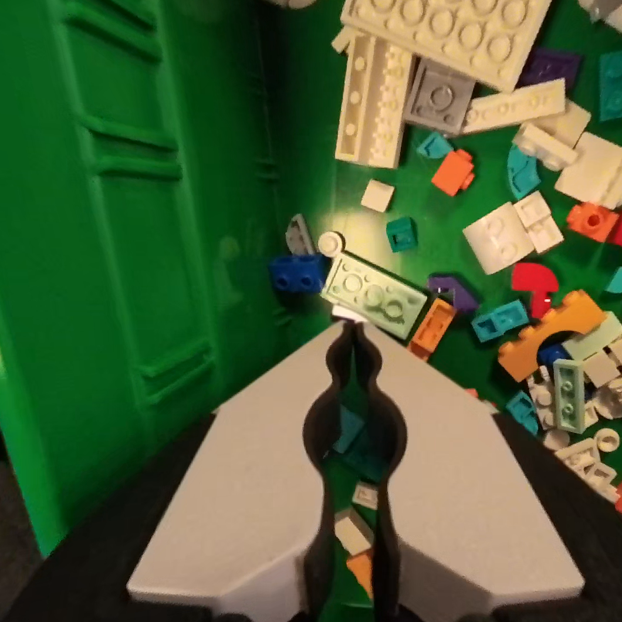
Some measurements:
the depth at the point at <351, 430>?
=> 17 centimetres.
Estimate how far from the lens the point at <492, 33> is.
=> 13 centimetres.
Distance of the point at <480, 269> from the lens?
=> 15 centimetres.
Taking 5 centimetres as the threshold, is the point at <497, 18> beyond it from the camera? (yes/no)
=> Yes.
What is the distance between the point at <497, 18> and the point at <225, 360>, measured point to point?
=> 11 centimetres.
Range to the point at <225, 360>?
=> 13 centimetres.
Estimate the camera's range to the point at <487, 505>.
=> 7 centimetres.
